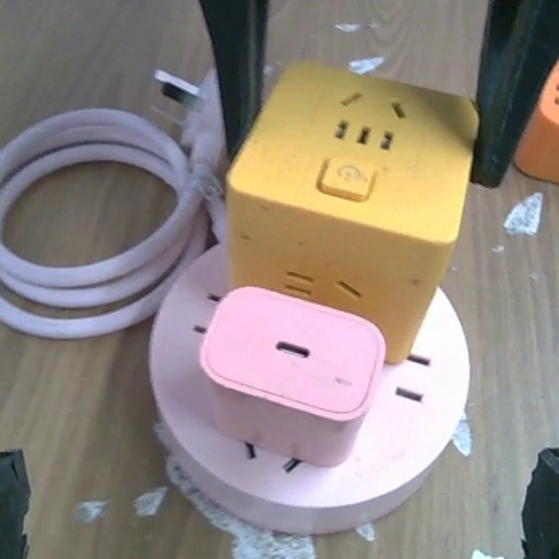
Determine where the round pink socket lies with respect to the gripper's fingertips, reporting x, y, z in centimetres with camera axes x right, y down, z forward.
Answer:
(0.5, 2.9, 8.0)
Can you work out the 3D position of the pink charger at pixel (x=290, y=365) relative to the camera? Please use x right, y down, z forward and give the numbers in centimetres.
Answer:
(0.5, 2.3, 14.9)
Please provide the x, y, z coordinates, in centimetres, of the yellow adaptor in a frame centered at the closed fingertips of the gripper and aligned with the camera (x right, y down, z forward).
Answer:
(1.9, -5.6, 6.2)
